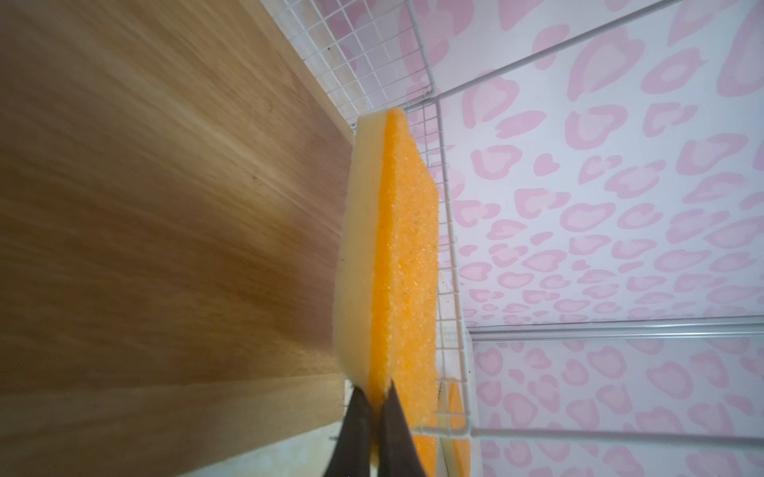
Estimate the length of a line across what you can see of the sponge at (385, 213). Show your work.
Real size ≈ 9.4 cm
Endpoints: (385, 399), (386, 111)
Size in pixels = √((386 - 385)² + (399 - 111)²) = 288 px
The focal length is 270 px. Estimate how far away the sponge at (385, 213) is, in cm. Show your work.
Depth = focal length · real size / size in pixels = 270 · 9.4 / 288 = 8.8 cm
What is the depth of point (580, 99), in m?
0.30
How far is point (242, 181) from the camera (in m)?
0.11
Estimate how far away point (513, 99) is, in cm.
31.0
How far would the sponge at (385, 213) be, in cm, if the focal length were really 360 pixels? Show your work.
Depth = focal length · real size / size in pixels = 360 · 9.4 / 288 = 11.8 cm
